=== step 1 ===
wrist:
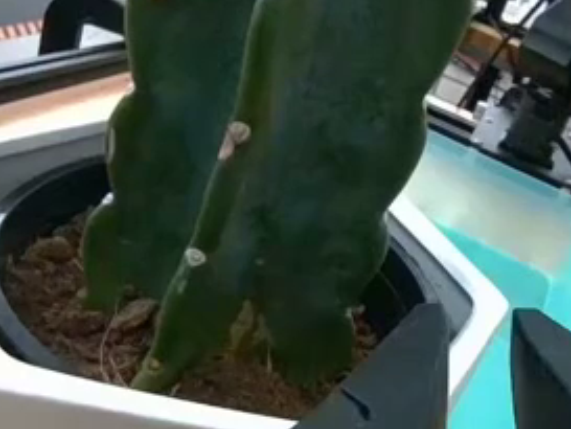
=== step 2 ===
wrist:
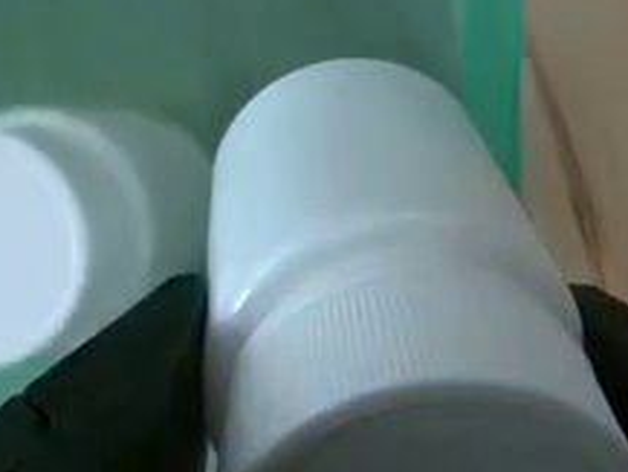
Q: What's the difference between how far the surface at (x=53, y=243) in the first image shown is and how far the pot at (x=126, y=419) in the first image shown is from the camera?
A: 6.5 centimetres behind.
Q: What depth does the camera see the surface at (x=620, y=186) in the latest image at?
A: Somewhere near 21.4 centimetres.
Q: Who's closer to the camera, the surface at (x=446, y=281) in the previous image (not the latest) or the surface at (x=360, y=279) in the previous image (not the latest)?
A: The surface at (x=360, y=279) in the previous image (not the latest).
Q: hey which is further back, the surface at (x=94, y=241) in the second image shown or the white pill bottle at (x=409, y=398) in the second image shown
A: The surface at (x=94, y=241) in the second image shown is farther.
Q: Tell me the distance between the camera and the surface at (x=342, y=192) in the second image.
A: 9.8 centimetres or so.
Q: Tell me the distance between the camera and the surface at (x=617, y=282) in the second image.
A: Around 21.5 centimetres.
